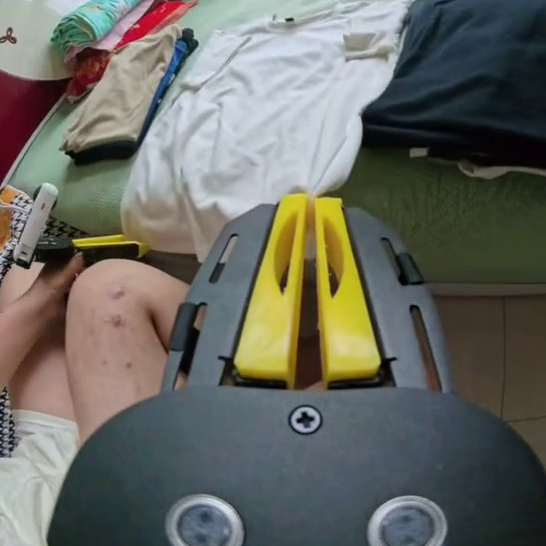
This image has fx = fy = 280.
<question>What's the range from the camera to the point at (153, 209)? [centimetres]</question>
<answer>Maybe 44.4 centimetres.</answer>
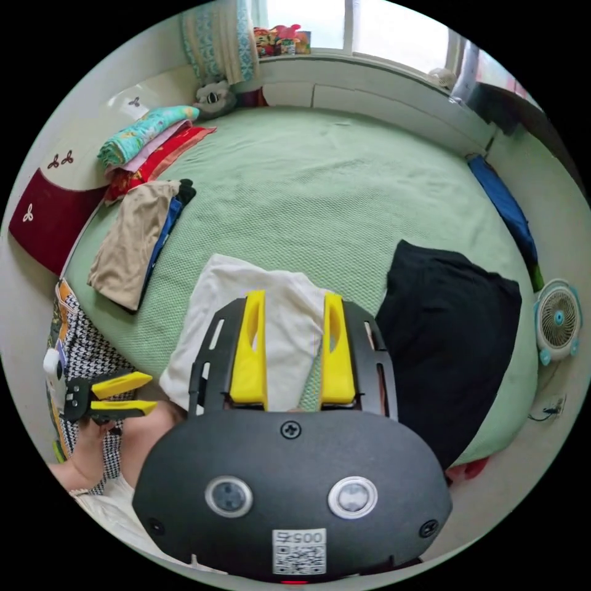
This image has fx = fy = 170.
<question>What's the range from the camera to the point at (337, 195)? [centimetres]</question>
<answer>Maybe 38.7 centimetres.</answer>
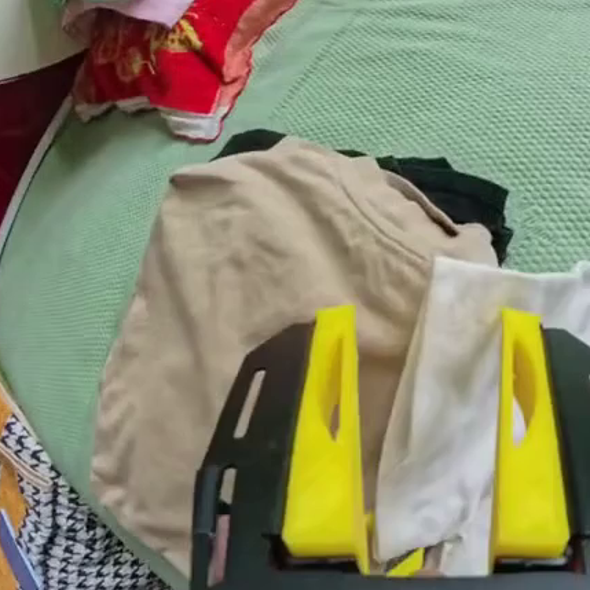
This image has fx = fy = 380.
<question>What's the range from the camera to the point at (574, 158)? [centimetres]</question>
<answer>Maybe 24.3 centimetres.</answer>
